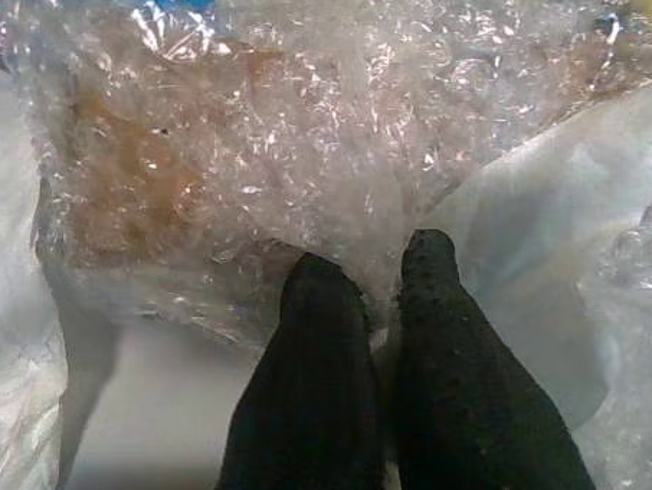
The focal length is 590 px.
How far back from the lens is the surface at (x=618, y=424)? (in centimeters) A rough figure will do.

9

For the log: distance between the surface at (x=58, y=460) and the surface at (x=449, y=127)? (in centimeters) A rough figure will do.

10

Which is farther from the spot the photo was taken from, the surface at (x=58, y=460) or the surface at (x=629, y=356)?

surface at (x=58, y=460)

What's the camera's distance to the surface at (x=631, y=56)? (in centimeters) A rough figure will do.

10

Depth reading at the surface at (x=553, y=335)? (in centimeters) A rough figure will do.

9

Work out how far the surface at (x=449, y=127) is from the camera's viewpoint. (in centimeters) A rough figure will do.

9

